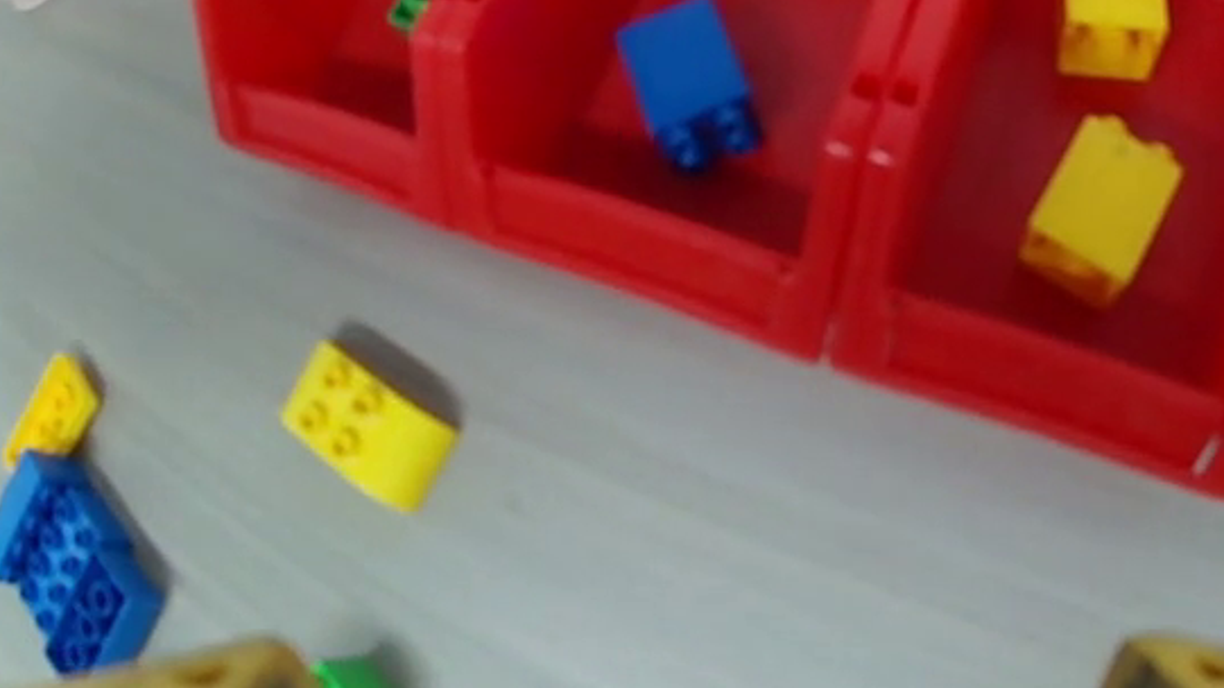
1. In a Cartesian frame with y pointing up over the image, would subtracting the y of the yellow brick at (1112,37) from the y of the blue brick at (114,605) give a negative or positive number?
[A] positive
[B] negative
[B] negative
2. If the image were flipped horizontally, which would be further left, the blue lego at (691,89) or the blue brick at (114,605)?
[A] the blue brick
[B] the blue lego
[B] the blue lego
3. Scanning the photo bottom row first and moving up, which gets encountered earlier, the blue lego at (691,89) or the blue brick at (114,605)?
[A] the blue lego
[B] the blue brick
[B] the blue brick
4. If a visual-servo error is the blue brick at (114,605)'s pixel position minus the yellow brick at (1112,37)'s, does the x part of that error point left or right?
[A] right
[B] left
[B] left
